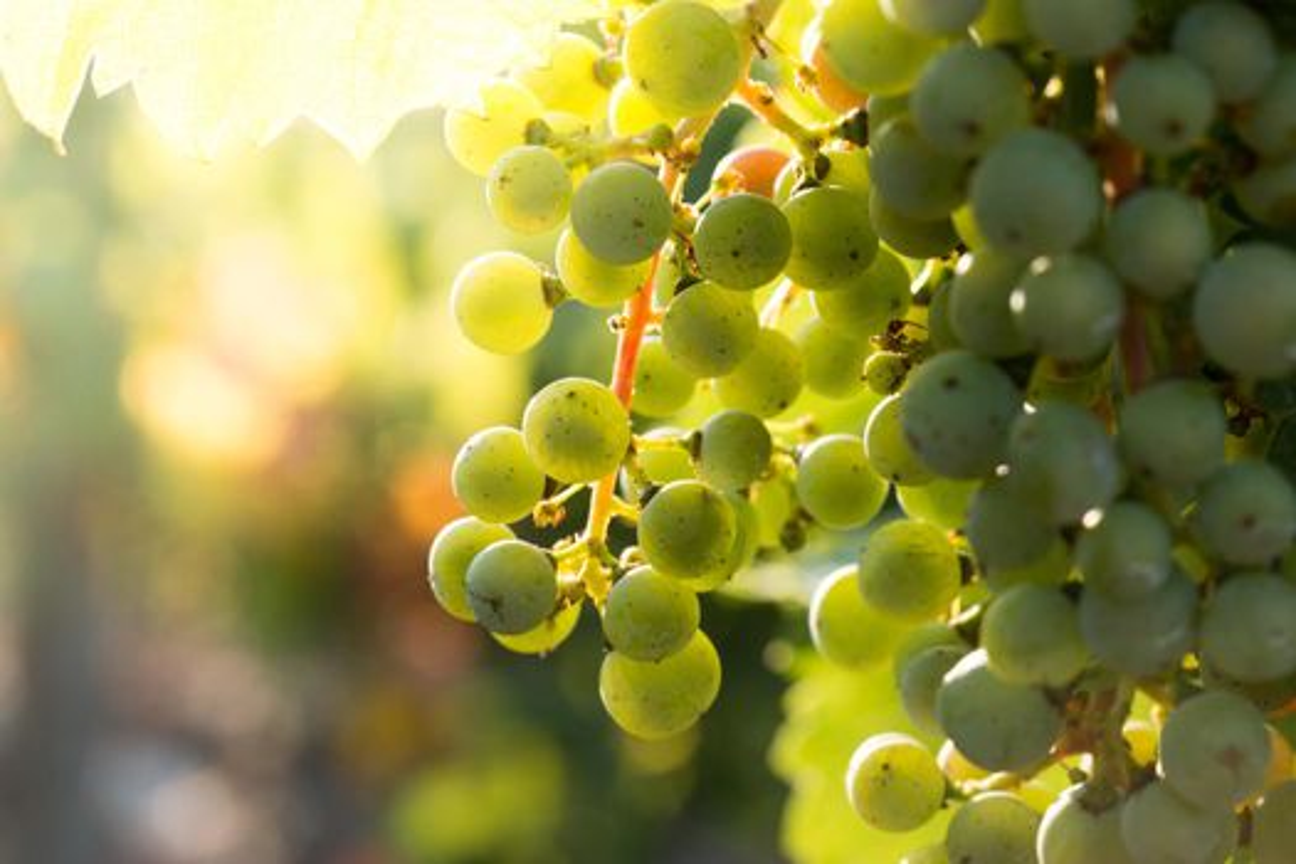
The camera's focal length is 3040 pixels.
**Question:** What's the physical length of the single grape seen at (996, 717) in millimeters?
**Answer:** 14

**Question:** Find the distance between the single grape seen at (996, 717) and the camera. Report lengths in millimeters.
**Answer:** 337

